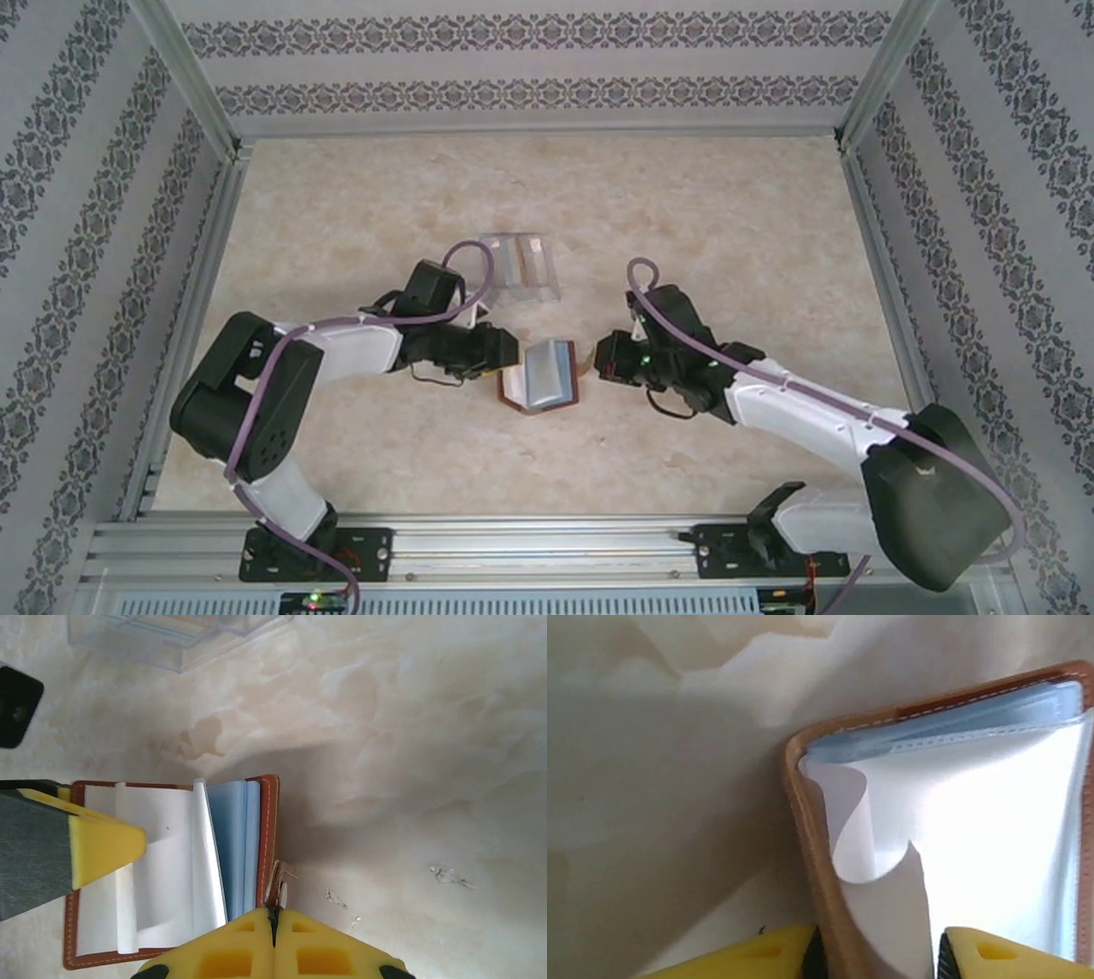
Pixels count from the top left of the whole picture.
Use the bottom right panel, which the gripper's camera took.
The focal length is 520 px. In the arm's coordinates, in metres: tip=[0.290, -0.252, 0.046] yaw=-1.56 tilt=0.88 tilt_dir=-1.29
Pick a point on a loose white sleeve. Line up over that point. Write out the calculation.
Loose white sleeve: at (891, 948)
Where the gripper would land: (882, 949)
Error right in the picture ≈ -0.001 m
Error up in the picture ≈ 0.003 m
Picture right, in the arm's axes = (cos(yaw), sin(yaw)) = (cos(-1.56), sin(-1.56)) = (0.011, -1.000)
Picture up, in the arm's axes = (-sin(yaw), cos(yaw)) = (1.000, 0.011)
Move = error right · picture right + error up · picture up = -0.001 · (0.011, -1.000) + 0.003 · (1.000, 0.011) = (0.003, 0.001) m
Target = tip + move = (0.290, -0.252) + (0.003, 0.001) = (0.293, -0.251) m
Distance to move = √(0.003² + 0.001²) = 0.003 m
Lined up before moving (within 0.02 m)? 0.003 < 0.02, so yes
